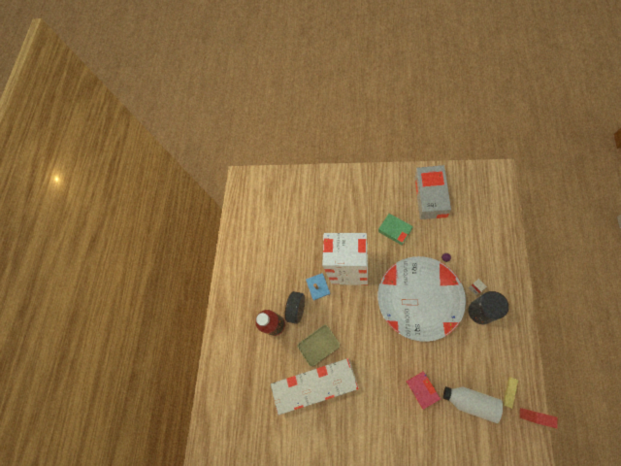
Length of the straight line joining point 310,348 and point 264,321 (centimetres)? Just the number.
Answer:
17.3
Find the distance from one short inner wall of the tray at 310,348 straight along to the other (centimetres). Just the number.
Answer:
9.6
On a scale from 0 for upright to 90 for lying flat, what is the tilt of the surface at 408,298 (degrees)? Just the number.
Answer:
90
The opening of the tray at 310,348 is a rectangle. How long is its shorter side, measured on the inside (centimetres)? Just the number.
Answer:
6.7
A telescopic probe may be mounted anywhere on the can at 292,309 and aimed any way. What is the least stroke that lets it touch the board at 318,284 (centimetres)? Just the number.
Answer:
2.1
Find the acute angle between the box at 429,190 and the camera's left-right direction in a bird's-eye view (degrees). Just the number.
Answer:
89
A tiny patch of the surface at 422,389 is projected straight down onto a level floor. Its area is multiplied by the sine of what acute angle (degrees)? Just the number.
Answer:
90
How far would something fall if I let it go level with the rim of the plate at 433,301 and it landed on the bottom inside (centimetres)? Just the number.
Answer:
2.3
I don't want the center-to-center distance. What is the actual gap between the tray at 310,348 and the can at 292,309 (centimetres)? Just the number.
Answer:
4.4
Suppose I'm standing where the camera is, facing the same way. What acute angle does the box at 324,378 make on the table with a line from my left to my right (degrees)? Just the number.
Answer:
17
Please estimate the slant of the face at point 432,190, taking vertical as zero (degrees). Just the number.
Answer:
90
